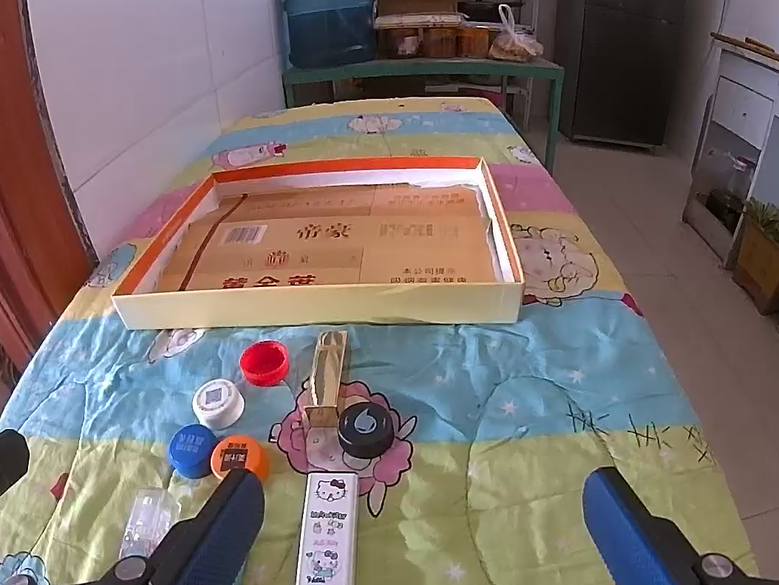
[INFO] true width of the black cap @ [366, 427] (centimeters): 2.9
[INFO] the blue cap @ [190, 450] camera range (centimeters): 21.5
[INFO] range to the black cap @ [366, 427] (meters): 0.231
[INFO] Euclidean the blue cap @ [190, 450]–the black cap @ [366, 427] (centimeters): 9.7
